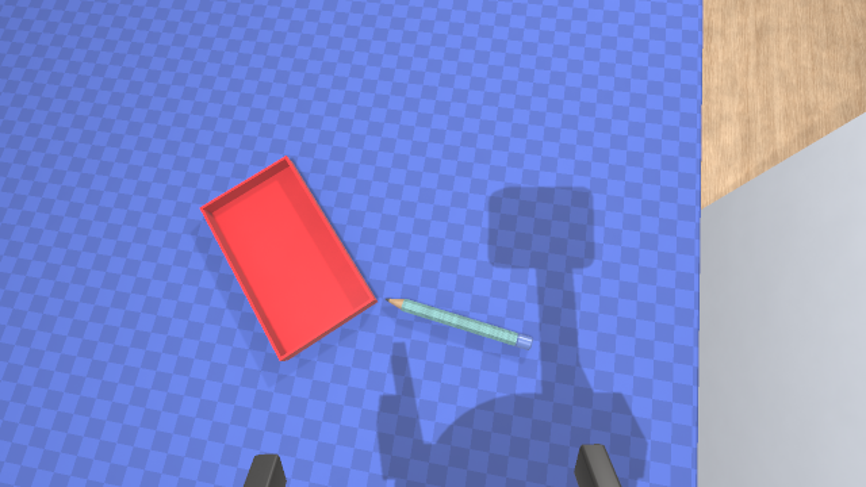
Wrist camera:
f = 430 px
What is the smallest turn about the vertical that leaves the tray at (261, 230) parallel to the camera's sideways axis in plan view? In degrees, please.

57°.

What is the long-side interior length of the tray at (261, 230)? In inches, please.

5 inches.

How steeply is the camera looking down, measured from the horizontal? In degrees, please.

75°.

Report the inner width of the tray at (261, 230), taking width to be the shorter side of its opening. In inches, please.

3 inches.

